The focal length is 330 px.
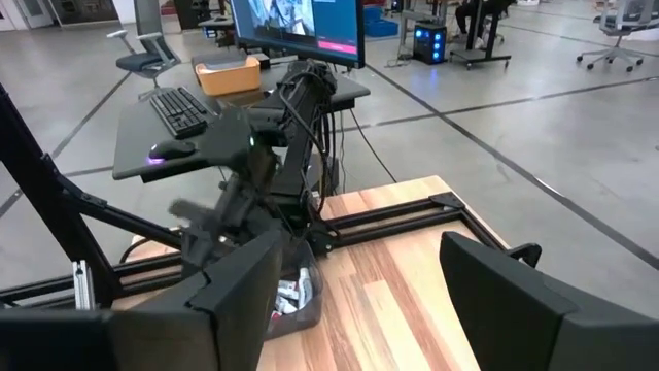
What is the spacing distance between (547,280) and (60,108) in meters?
4.817

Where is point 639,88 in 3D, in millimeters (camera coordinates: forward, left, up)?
(3604, -3353, 1072)

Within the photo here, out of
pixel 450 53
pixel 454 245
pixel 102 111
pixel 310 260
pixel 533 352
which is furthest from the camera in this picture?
pixel 450 53

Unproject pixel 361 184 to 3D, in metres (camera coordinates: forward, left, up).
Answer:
(2.416, -0.228, 0.016)

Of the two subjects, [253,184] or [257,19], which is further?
[257,19]

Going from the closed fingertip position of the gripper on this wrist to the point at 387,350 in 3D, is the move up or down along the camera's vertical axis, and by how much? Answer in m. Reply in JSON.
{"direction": "down", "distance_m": 0.234}

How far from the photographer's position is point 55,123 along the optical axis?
3387mm

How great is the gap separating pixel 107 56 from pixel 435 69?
193.95 inches

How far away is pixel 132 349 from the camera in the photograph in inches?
1.55

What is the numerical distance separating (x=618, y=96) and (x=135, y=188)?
4631 mm

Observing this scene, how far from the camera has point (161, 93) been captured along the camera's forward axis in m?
1.333

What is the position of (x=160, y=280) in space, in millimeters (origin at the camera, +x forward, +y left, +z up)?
(640, 326, -180)

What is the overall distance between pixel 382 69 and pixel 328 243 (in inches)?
177.67

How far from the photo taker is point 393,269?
0.650 meters

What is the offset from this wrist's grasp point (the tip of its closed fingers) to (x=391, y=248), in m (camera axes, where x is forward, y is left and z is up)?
(0.586, -0.117, -0.109)

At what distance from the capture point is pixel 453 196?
79.2cm

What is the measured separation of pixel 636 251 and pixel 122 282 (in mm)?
2307

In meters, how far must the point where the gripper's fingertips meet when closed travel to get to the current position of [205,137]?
0.352

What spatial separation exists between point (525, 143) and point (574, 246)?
48.40 inches

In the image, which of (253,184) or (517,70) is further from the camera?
(517,70)

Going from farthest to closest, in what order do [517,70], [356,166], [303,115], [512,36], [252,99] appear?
1. [512,36]
2. [517,70]
3. [356,166]
4. [252,99]
5. [303,115]

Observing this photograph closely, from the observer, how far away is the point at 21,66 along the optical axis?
502.2 cm

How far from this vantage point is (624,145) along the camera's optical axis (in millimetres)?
2643

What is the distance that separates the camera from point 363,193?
0.847 meters

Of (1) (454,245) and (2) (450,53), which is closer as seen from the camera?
(1) (454,245)

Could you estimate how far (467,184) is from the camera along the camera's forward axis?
7.659 feet

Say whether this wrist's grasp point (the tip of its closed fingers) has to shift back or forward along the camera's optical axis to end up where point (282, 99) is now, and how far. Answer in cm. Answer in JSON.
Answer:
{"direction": "forward", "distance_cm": 41.4}
